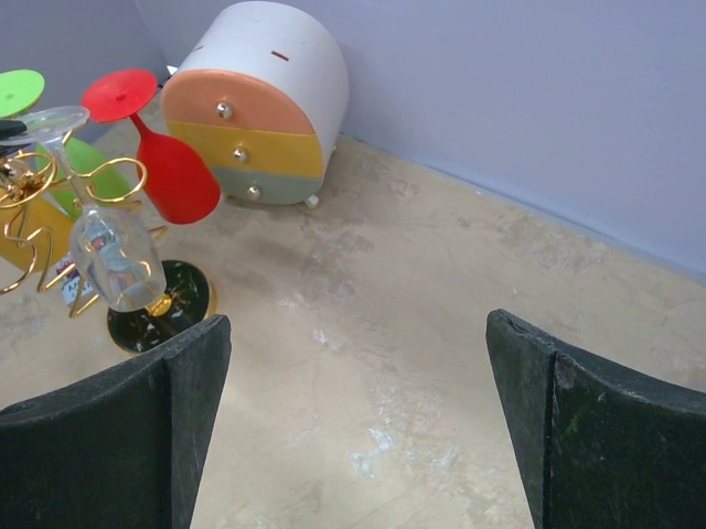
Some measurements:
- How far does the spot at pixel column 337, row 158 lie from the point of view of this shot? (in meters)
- Seen from the camera, the spot at pixel column 337, row 158 lies at a depth of 0.782 meters.
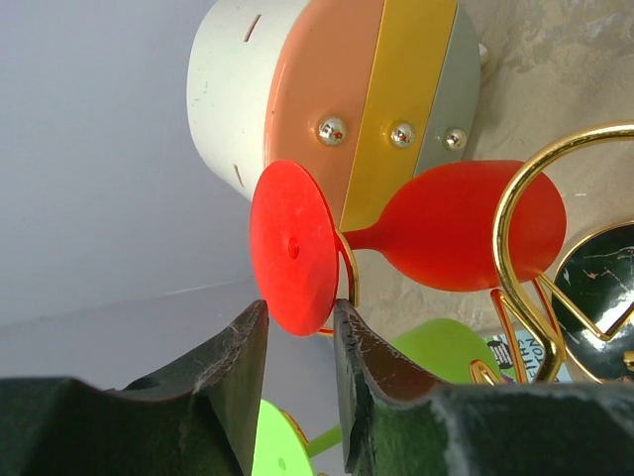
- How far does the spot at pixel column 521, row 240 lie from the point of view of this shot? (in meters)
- Seen from the camera, the spot at pixel column 521, row 240 lies at a depth of 0.207 meters.
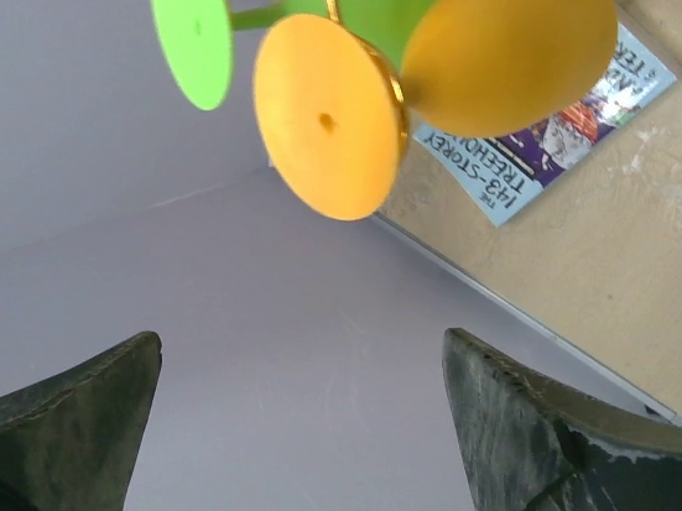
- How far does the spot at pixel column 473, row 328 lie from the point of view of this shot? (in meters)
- Seen from the camera, the spot at pixel column 473, row 328 lies at a depth of 0.569 meters.
